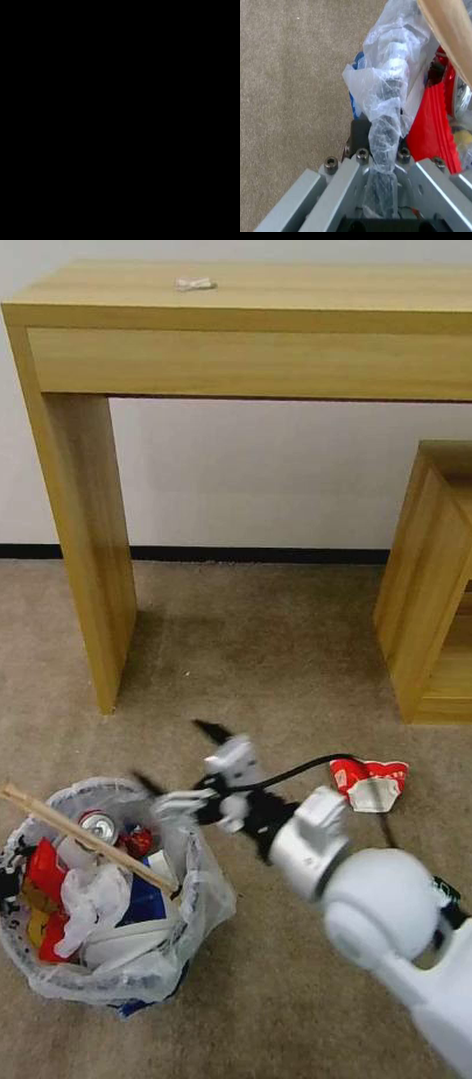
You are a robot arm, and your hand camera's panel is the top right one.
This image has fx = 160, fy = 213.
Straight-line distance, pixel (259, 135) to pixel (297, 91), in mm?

119 millimeters

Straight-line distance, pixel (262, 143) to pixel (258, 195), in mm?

84 millimeters

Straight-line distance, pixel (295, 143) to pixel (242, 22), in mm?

301 millimeters

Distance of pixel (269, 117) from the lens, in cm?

37.9 centimeters

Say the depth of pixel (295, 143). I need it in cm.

37.7 centimeters

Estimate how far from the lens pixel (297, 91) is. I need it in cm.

41.3 centimeters

